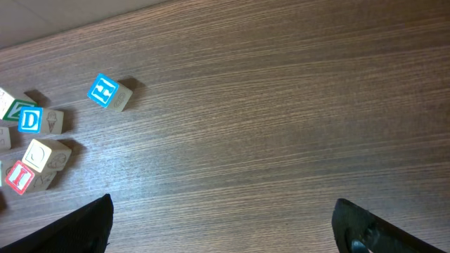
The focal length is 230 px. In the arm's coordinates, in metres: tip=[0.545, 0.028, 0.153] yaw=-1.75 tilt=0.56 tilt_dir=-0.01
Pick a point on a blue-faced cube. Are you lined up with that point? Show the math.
Blue-faced cube: pixel (110, 94)
Spot straight below the gripper: (238, 174)
Error right in the image ≈ -0.139 m
Error up in the image ≈ 0.088 m
Image right, in the arm's axes = (cos(yaw), sin(yaw)) = (cos(-1.75), sin(-1.75)) = (-0.178, -0.984)
Image up, in the arm's axes = (-sin(yaw), cos(yaw)) = (0.984, -0.178)
Move = error right × image right + error up × image up = -0.139 × (-0.178, -0.984) + 0.088 × (0.984, -0.178) = (0.111, 0.121) m
New position = tip + move = (0.545, 0.028) + (0.111, 0.121) = (0.656, 0.149) m
Distance to move = √(0.111² + 0.121²) = 0.164 m
Lined up (within 0.02 m)? 0.164 ≥ 0.02, so no
